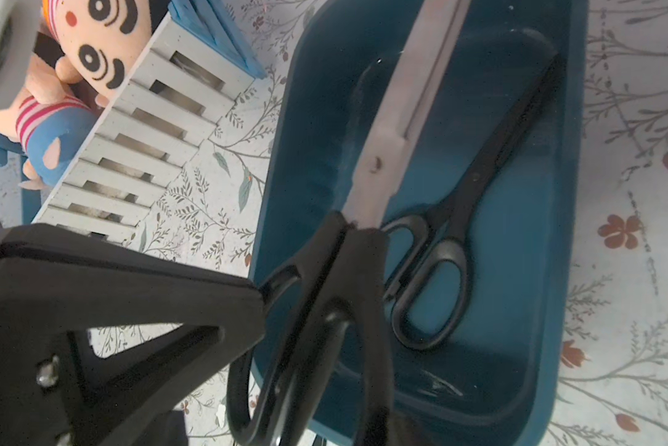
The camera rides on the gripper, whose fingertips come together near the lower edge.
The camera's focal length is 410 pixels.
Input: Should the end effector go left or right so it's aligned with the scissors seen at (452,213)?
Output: Right
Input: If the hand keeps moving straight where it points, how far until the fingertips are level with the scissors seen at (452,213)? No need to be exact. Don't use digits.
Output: Six inches
